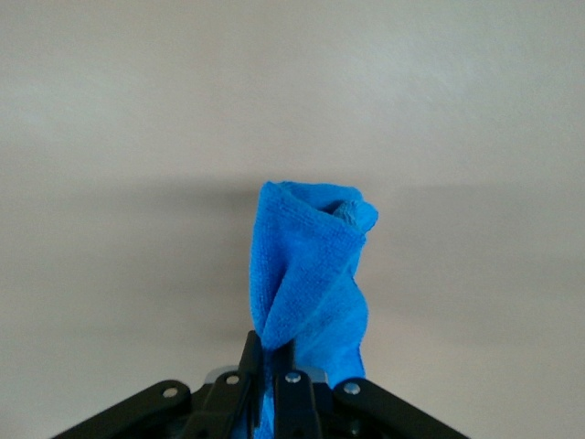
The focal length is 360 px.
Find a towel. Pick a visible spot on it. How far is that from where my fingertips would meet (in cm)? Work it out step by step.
Where the fingertips would meet: pixel (271, 349), depth ≈ 16.4 cm
Towel: pixel (307, 301), depth ≈ 13.9 cm
Forward = object depth - fingertip depth = 13.9 - 16.4 = -2.5 cm
Right of the fingertips ≈ 1.6 cm
Down from the fingertips ≈ -2.8 cm
Distance = √(forward² + right² + down²) = √((-2.5)² + 1.6² + (-2.8)²) = 4.1 cm
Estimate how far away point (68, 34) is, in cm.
32.4
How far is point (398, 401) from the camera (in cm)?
10.4
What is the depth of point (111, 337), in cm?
40.6
